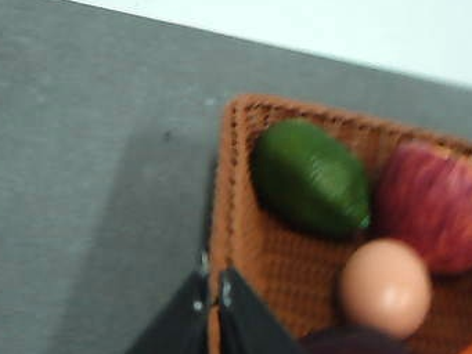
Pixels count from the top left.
> The green lime-like fruit at [307, 179] — how wide is it in reality?
Approx. 5.7 cm
> What's the span of the green lime-like fruit at [307, 179] along its longest direction?
Approx. 8.2 cm
> Which one's nearer, the tan egg at [385, 277] or the green lime-like fruit at [307, 179]?
The tan egg
